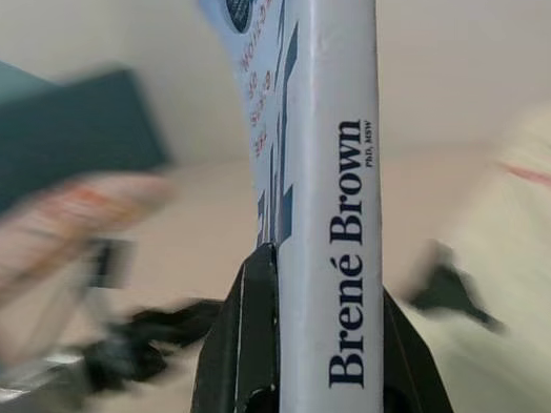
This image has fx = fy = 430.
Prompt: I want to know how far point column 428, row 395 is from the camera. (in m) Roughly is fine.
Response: 0.07 m.

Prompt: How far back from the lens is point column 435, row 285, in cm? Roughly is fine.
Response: 46 cm.

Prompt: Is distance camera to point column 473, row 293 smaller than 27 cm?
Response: No.

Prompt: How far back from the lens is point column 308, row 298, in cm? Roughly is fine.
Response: 6 cm.

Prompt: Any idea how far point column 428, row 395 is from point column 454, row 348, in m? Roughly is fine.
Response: 0.34 m.

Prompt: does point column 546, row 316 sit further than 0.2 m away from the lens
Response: Yes.

